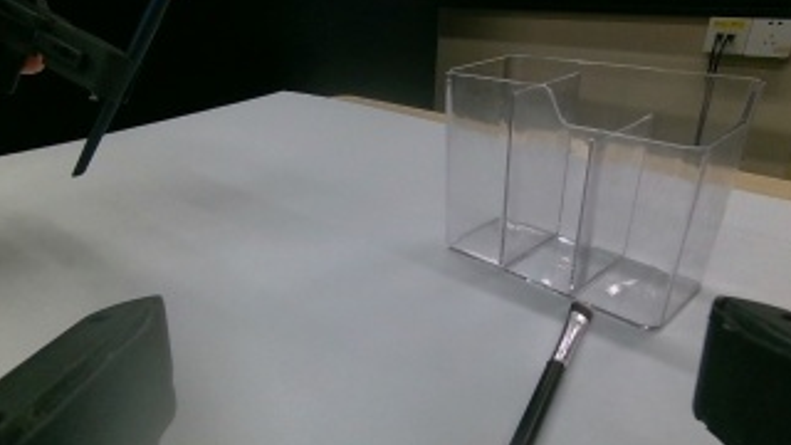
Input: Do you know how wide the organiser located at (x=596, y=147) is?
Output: 12.9 cm
